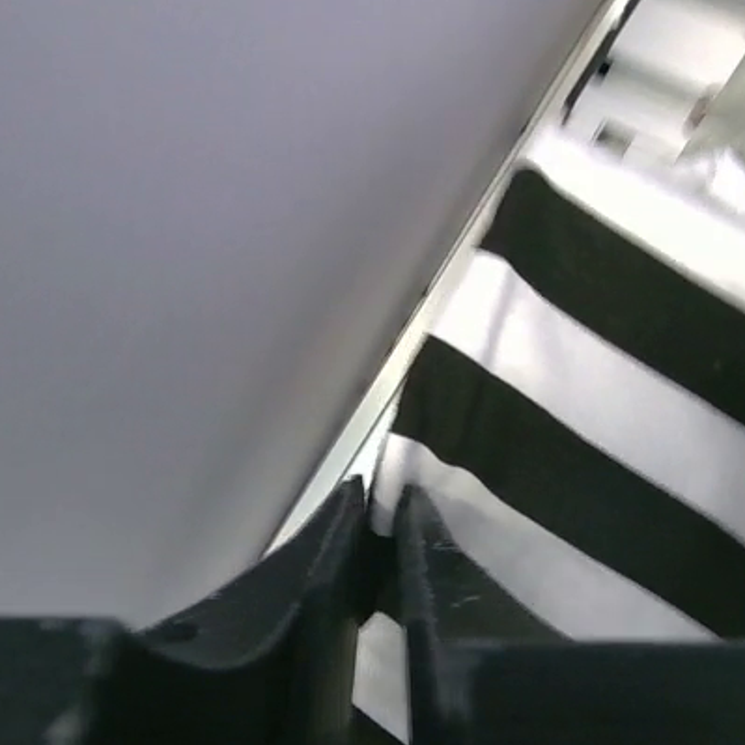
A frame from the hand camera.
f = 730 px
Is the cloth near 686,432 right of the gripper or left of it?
Right

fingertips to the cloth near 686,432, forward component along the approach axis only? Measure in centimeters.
Approximately 0.6cm

